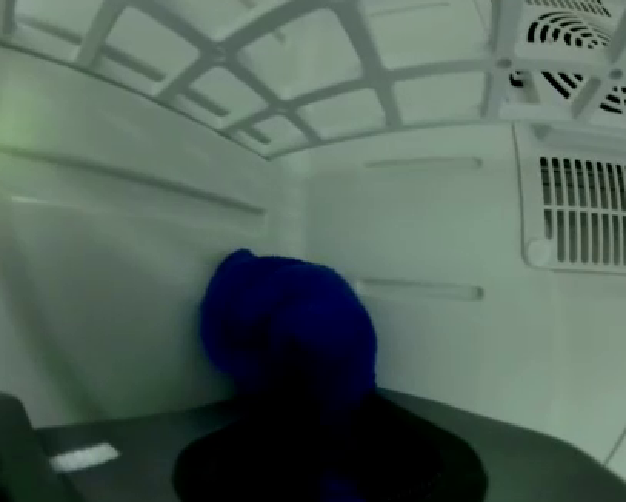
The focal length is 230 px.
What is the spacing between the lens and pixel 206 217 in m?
0.09

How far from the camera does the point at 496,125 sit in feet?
0.28

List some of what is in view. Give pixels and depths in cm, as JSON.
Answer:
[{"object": "bunched blue cloth", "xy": [286, 330], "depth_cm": 8.6}]

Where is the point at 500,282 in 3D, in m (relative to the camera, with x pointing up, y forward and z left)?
(-0.012, 0.080, -0.080)

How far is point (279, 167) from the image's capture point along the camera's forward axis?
0.417ft

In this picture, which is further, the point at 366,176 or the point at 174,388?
the point at 366,176

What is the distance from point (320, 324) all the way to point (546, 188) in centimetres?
11.7

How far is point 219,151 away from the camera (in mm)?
97

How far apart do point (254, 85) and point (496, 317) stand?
12.8cm

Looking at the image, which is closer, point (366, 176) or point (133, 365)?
point (133, 365)

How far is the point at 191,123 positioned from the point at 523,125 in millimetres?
146

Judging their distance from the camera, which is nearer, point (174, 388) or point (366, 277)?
point (174, 388)

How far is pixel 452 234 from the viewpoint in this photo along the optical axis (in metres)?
0.09

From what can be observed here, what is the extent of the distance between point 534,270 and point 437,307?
0.152 feet

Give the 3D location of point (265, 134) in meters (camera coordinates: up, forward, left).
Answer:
(0.060, 0.114, 0.025)

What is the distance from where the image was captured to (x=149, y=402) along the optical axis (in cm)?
6.7

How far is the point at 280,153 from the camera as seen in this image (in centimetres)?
11.7

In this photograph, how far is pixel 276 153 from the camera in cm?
11.7
